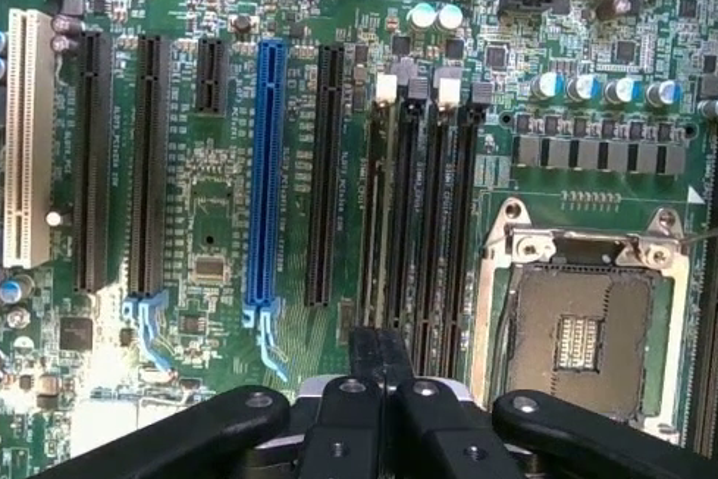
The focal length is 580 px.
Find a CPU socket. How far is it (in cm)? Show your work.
Position in the image: (585, 332)
Endpoints: (474, 311), (685, 326)
Apparent size = sqrt((685 - 474)^2 + (326 - 311)^2) = 212 px
Actual size ≈ 7.8 cm
Distance = focal length * actual size / apparent size = 580 * 7.8 / 212 = 21.3 cm
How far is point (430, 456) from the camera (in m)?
0.089
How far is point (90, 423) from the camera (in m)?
0.207
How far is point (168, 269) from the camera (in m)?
0.205
